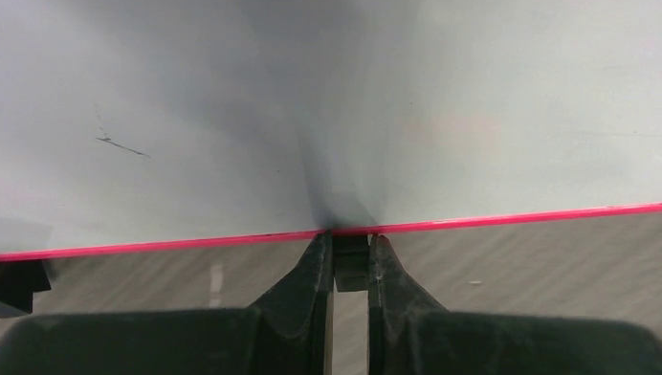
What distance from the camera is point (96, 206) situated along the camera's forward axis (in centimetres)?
16.6

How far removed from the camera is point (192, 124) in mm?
155

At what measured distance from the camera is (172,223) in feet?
0.56

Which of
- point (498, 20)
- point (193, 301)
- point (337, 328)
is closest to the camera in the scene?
point (337, 328)

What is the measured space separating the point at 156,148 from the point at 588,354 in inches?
6.10

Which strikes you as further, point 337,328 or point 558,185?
point 558,185

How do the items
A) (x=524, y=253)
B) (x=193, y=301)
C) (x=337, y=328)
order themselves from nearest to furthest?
(x=337, y=328) < (x=524, y=253) < (x=193, y=301)

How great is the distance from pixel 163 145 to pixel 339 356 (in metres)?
0.12

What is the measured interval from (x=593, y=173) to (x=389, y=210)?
0.08 m

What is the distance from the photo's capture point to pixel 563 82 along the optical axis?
146mm

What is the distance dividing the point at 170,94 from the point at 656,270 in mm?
204

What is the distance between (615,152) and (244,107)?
0.472 ft

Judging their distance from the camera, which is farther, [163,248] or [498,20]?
[163,248]

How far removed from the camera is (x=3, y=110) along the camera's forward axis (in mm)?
154

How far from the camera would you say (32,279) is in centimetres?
18.5

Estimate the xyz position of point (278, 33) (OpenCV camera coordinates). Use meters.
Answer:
(-0.018, -0.053, 0.144)

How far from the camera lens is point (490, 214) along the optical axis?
164 millimetres

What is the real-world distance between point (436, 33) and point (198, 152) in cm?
9.7

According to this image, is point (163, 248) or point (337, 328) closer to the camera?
point (337, 328)

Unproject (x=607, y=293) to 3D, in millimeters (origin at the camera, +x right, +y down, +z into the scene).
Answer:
(118, 45, 166)

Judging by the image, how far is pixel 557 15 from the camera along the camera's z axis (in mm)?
139

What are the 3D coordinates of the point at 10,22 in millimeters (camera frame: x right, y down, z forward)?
(-107, -55, 144)

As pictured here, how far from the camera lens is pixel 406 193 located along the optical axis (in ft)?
0.53
